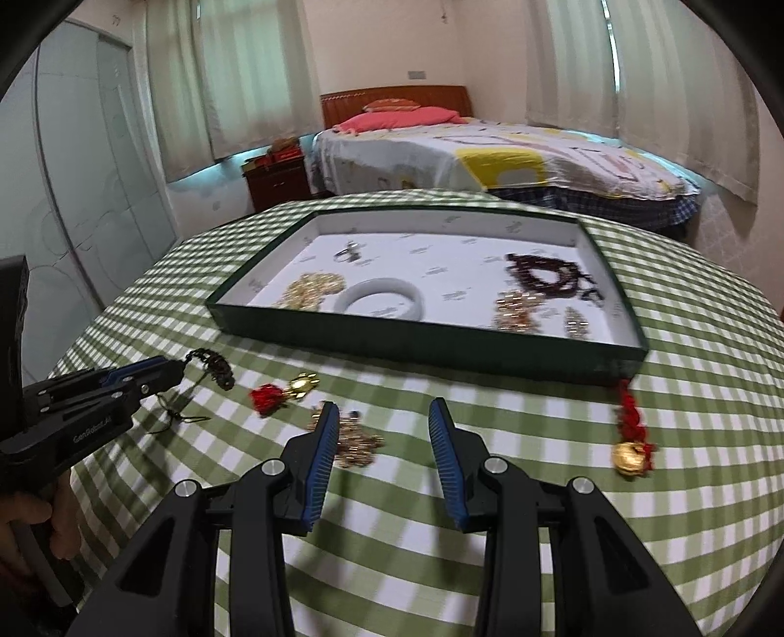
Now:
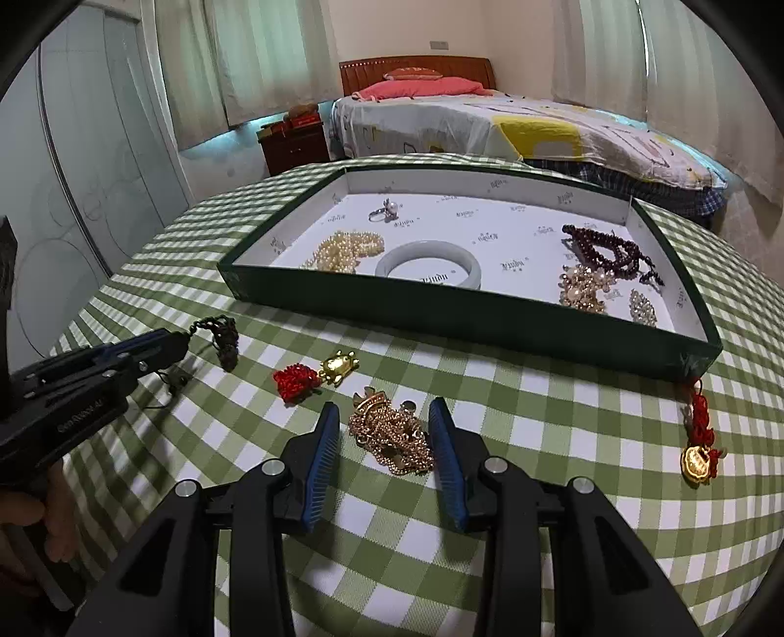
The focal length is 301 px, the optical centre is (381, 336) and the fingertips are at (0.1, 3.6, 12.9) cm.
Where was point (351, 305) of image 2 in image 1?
[313, 336]
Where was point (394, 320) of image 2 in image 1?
[348, 348]
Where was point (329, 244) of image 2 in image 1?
[298, 285]
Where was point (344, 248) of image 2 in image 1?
[310, 288]
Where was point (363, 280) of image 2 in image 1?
[323, 316]
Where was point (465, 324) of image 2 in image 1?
[406, 349]
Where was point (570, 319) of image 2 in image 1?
[497, 340]
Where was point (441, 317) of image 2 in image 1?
[382, 344]
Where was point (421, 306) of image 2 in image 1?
[369, 335]
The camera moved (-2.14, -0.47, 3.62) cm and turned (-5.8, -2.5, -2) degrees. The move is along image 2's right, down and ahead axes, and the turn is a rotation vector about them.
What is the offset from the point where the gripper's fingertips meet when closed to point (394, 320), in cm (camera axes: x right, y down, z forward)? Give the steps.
Match in image 1: (348, 348)
Lens distortion: small
Without the rotation = (348, 348) rotated by (5.8, 2.5, 2) degrees = (361, 317)
Parallax in x = 361 - 394 = -33 px
Pixels from centre = 361 - 381 = -20 px
Depth = (focal length * move right - pixels from centre * move ahead) / parallax = (301 * (-2.14) - (-20) * 3.62) / (-33) = (-644.14 - (-72.4)) / (-33) = -571.74 / (-33) = 17.3 cm
Right of the camera = (x - centre x) * depth / focal length = (394 - 381) * 17.3 / 301 = 0.7 cm
Down from the camera = (y - centre y) * depth / focal length = (320 - 336) * 17.3 / 301 = -0.9 cm
Offset = (right, down, depth) - fingertips = (0.7, -0.9, 17.3) - (0.1, 3.6, 12.9) = (0.6, -4.5, 4.4) cm
Would the fingertips close on that exact spot? no
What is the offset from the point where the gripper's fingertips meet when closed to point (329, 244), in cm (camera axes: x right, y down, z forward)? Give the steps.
Match in image 1: (298, 285)
Lens distortion: too large to triangulate
Depth by eye ~ 20.3 cm
Right of the camera ~ -3.7 cm
Down from the camera ~ -6.4 cm
Offset = (right, down, depth) - fingertips = (-3.7, -6.4, 20.3) - (0.1, 3.6, 12.9) = (-3.8, -10.0, 7.4) cm
Would the fingertips close on that exact spot? no
